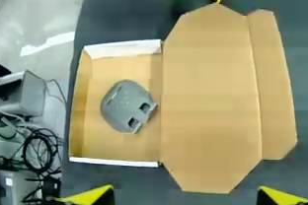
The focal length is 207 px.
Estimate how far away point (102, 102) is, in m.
0.337
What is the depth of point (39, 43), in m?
1.291
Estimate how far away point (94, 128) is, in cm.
33.3
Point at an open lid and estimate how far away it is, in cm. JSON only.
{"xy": [223, 96], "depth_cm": 25.0}
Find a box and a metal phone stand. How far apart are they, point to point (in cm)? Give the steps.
Box: pixel (91, 129), depth ≈ 33.3 cm
Metal phone stand: pixel (127, 105), depth ≈ 32.2 cm
Offset in the image plane ≈ 8.1 cm
Depth offset = 33.3 − 32.2 = 1.1 cm
Straight-line distance = √(offset in the image plane² + depth offset²) = √(8.1² + 1.1²) = 8.2 cm
